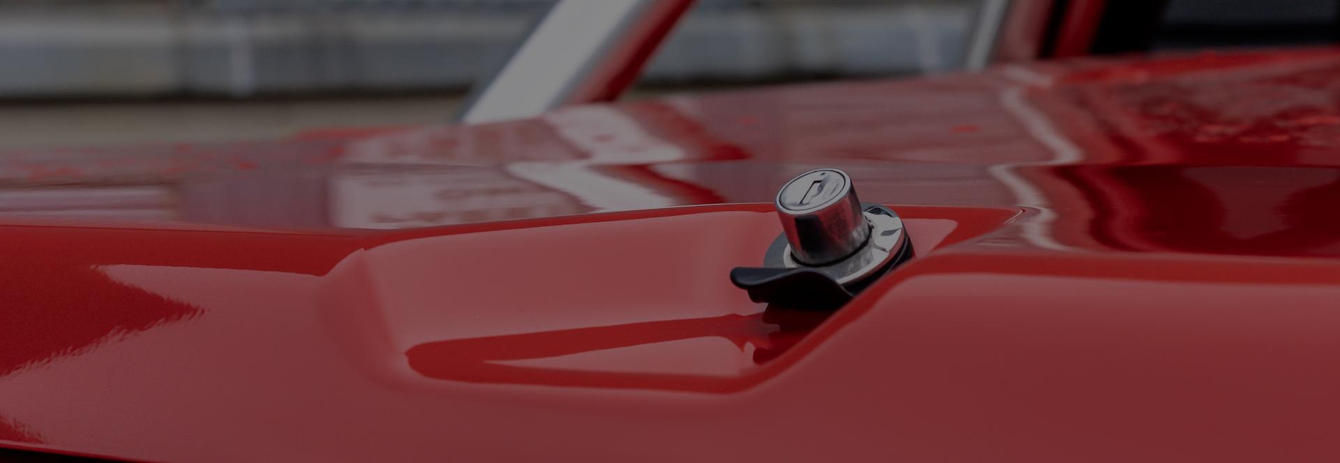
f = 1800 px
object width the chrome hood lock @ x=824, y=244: 2.2 inches
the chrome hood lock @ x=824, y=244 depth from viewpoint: 24.4 inches
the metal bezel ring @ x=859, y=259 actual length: 2.0 inches
